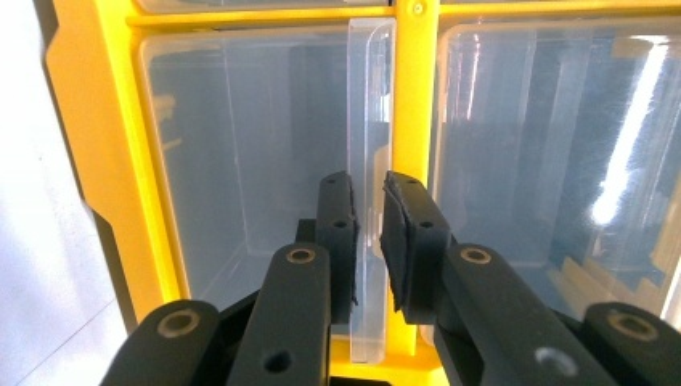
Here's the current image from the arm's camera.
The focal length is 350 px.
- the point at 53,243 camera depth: 11.3 cm
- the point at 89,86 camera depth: 10.8 cm
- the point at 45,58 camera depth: 10.9 cm
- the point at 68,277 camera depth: 11.9 cm
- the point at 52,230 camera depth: 11.3 cm
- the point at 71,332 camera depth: 12.1 cm
